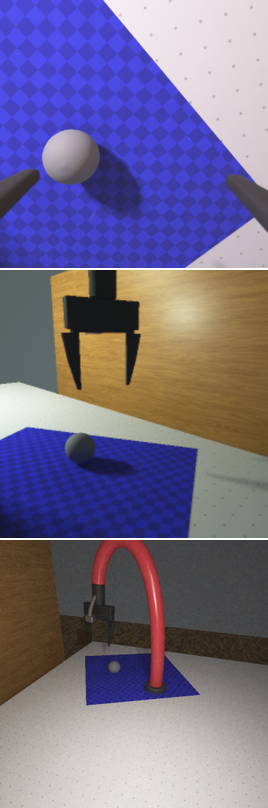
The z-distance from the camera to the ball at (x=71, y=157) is 19.1 centimetres.
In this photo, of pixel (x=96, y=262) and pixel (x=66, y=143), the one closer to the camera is pixel (x=66, y=143).
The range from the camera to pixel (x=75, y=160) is 19.2 centimetres.
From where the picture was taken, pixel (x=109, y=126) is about 24.1 centimetres away.
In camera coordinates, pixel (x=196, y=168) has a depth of 25.2 centimetres.
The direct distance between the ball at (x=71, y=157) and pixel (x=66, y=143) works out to 1.4 centimetres.
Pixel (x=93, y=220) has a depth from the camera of 26.6 centimetres.
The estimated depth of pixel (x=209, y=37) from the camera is 22.2 centimetres.
